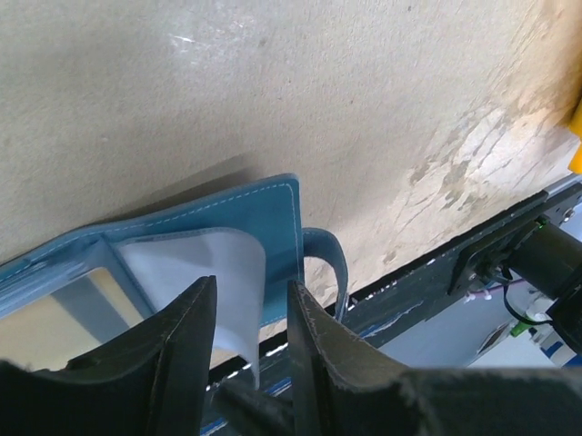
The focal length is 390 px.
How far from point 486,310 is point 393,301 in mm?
327

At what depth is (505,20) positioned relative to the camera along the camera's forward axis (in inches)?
7.88

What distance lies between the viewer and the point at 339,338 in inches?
3.51

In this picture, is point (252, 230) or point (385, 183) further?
point (385, 183)

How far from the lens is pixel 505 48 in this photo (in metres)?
0.216

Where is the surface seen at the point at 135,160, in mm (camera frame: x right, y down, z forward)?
(-53, -20, 132)

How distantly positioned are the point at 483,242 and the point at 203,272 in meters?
0.319

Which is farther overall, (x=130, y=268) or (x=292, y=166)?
(x=292, y=166)

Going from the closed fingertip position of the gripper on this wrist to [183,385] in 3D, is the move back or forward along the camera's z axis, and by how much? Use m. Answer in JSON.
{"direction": "back", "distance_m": 0.056}

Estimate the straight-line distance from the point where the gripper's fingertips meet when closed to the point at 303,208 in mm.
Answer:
67

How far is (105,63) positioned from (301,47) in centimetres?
6.8

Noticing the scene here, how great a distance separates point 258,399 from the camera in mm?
155

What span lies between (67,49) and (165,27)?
1.07 inches

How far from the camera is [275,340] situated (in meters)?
0.282

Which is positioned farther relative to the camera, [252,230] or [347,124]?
[347,124]

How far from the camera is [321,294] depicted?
0.279m

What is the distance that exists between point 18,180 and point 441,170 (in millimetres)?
235

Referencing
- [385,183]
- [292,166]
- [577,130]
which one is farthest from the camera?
[577,130]

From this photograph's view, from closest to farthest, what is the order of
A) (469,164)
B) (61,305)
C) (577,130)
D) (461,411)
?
(461,411) < (61,305) < (469,164) < (577,130)

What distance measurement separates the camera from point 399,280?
1.106 feet

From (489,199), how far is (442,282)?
100mm

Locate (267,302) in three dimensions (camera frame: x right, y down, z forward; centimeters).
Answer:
(-1.1, 4.0, 18.3)

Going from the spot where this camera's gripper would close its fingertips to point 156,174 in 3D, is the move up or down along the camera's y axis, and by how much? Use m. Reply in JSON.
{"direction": "up", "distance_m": 0.041}

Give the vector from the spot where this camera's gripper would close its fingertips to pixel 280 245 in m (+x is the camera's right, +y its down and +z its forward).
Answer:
(0.011, -0.014, 0.018)

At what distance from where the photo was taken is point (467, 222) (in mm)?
353

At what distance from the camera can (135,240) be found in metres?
0.136

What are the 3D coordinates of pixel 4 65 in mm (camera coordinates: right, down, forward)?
(-73, -39, 95)
